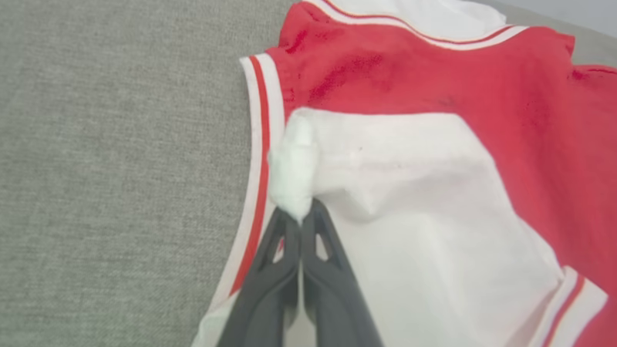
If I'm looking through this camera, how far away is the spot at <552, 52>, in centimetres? about 22.0 cm
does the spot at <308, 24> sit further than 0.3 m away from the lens no
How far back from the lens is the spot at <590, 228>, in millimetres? about 173 mm
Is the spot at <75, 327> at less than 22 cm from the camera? yes
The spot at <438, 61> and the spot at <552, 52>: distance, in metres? about 0.069 m
